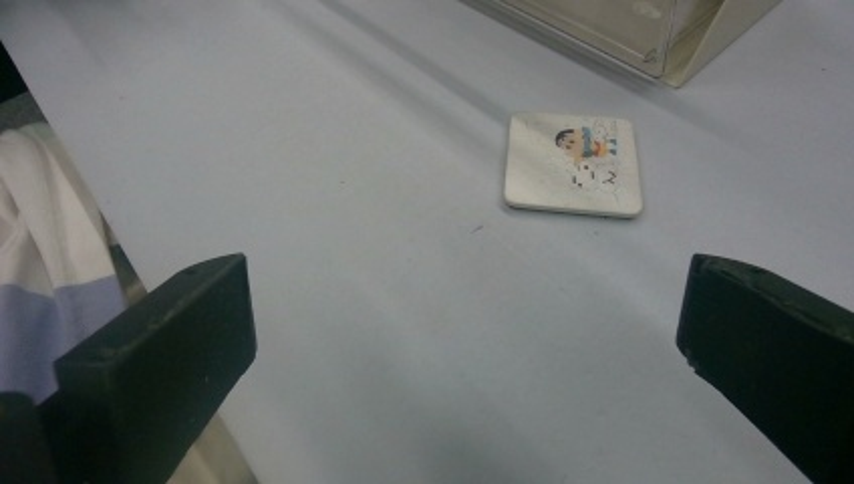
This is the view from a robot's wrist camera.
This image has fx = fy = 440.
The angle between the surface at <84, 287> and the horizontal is 2 deg.
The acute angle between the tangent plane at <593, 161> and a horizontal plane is 5 deg.
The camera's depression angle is 57 deg.
